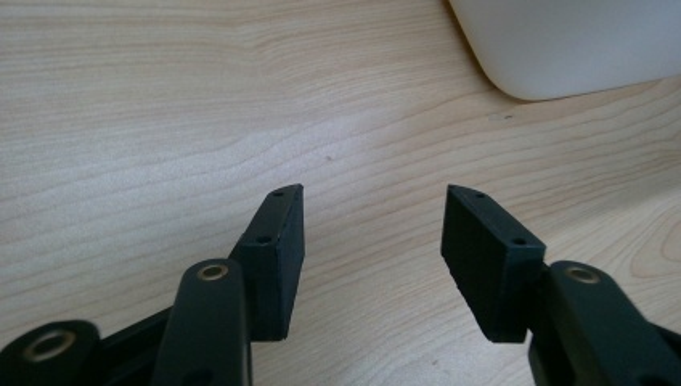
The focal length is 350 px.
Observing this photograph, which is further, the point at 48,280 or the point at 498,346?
the point at 498,346

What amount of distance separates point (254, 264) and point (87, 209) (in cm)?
10.3

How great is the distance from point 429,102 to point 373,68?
0.121 ft

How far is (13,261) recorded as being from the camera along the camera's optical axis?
126 millimetres

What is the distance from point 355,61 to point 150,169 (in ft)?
0.388

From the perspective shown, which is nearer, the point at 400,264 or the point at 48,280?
the point at 48,280

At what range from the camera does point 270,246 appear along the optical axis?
74 millimetres

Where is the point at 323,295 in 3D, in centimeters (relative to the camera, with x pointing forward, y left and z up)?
(15.1, 0.7, -4.4)

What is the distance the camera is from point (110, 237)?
13.6 centimetres

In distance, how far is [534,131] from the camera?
0.212 metres

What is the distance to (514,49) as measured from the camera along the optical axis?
7.54 inches

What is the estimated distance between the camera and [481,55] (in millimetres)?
206

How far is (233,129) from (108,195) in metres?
0.058

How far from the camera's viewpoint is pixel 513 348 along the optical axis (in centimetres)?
16.6

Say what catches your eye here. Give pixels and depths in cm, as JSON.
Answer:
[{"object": "tub", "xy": [577, 41], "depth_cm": 17.2}]

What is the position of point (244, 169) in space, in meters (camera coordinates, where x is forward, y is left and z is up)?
(0.159, 0.044, 0.011)

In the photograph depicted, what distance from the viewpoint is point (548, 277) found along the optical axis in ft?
0.224

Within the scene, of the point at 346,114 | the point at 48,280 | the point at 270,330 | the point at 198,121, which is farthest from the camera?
the point at 346,114
